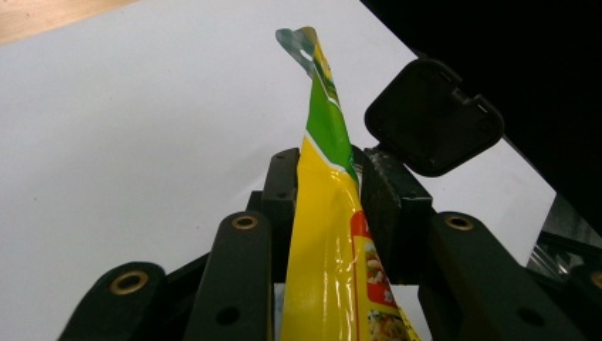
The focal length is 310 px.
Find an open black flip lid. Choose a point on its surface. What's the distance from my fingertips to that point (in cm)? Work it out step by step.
Where the fingertips would meet: pixel (328, 175), depth: about 11.2 cm
Open black flip lid: pixel (433, 118), depth: about 20.0 cm
Ahead = object depth - fingertip depth = 20.0 - 11.2 = 8.8 cm
Right of the fingertips: about 7.7 cm
Down from the fingertips: about -3.6 cm
Distance = sqrt(ahead^2 + right^2 + down^2) = sqrt(8.8^2 + 7.7^2 + (-3.6)^2) = 12.2 cm
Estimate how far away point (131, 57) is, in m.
0.296
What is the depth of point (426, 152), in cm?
21.9
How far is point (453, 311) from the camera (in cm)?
6.7
